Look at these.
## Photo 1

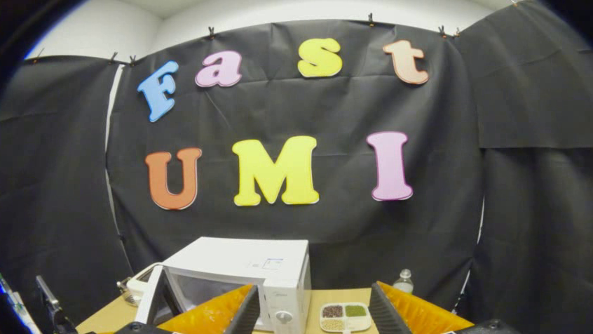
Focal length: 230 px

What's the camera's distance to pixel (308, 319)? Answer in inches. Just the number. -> 21.1
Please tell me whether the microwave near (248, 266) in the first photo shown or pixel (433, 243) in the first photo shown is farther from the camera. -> pixel (433, 243) in the first photo shown
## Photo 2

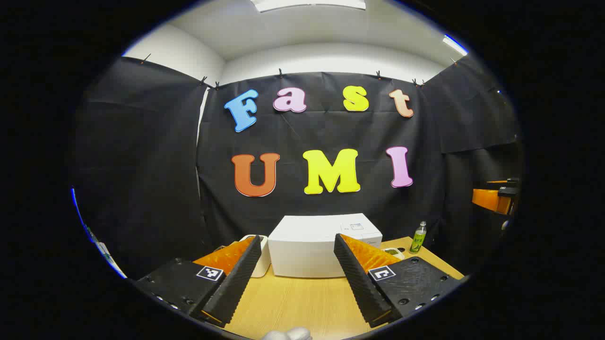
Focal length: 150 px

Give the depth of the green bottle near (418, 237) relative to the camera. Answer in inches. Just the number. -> 18.3
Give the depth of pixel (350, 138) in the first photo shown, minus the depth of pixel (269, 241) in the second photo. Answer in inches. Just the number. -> 16.3
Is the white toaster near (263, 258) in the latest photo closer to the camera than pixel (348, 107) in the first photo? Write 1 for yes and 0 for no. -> 1
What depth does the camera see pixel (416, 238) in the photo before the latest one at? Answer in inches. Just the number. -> 30.6
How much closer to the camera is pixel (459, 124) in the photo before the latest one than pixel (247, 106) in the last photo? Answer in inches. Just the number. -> 4.6
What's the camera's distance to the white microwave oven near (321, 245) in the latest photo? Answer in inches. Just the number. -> 16.7
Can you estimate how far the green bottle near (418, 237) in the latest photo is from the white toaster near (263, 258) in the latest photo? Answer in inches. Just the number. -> 27.0
